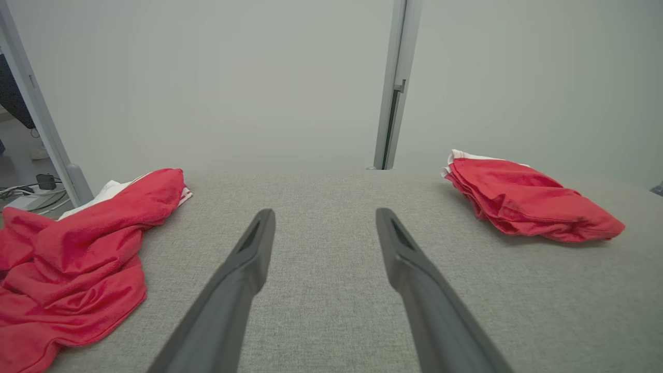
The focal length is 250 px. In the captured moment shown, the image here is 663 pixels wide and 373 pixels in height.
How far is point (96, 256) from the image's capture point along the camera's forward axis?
0.734 ft

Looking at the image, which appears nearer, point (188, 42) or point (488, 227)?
point (488, 227)

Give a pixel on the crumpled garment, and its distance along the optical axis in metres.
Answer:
(77, 259), 0.223 metres

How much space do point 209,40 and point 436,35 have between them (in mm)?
583

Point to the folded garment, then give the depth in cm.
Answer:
(529, 199), 30.9 cm

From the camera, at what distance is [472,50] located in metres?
0.660

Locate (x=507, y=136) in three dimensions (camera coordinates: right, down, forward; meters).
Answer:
(0.555, -0.190, 0.781)

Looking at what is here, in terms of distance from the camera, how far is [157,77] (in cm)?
66.4

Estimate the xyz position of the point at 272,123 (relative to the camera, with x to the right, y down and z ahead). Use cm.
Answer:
(-17.6, -21.9, 74.8)

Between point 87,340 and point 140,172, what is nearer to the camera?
point 87,340

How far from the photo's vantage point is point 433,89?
70.8 cm

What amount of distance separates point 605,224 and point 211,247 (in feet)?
1.462

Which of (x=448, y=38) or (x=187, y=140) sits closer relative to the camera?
(x=448, y=38)

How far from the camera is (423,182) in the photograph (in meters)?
0.435

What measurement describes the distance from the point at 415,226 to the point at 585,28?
2.730ft

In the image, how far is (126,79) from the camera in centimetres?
66.0

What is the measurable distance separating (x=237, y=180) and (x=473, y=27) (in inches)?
27.50

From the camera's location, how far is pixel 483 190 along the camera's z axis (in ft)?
1.052

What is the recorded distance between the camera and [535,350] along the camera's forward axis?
0.188m
